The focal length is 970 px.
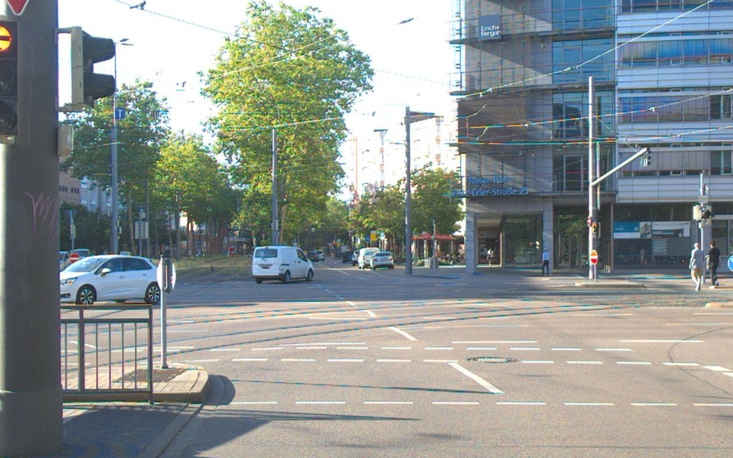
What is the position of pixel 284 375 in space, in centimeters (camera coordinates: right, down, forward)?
(-105, 178, 1231)

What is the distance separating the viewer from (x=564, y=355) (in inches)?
584

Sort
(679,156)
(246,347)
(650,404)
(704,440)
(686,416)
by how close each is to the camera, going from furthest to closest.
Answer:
(679,156) → (246,347) → (650,404) → (686,416) → (704,440)

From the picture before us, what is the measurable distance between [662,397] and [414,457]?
428cm

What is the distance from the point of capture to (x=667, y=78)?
197 feet

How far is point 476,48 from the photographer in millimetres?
63765

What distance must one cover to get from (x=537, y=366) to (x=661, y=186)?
162 feet

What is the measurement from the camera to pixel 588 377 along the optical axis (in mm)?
12229

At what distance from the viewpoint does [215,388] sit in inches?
440

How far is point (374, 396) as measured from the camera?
1045 centimetres

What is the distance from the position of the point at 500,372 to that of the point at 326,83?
55148mm

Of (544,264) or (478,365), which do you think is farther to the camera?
(544,264)

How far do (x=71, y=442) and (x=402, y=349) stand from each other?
819cm

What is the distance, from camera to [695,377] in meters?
12.4

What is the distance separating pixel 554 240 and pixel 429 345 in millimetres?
57925

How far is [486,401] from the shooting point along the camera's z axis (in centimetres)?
1031

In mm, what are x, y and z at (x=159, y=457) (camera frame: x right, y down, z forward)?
(-1580, 1655, 7372)

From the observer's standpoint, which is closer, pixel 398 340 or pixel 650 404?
pixel 650 404

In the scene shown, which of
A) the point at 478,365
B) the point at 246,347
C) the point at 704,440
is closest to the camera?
the point at 704,440

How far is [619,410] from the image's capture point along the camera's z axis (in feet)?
31.7

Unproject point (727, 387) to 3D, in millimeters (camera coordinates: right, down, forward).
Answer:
(4239, 1773, 11352)

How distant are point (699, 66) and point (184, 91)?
41229 mm

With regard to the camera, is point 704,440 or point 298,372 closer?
point 704,440
